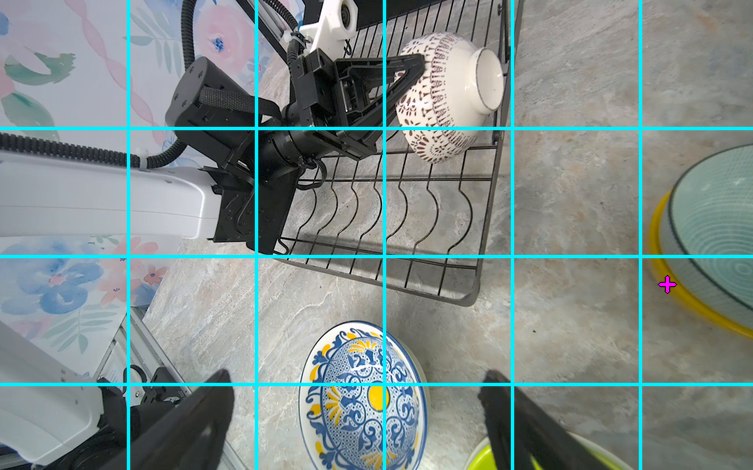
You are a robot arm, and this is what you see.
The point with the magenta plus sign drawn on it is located 22.1 centimetres from the end effector's fingertips.
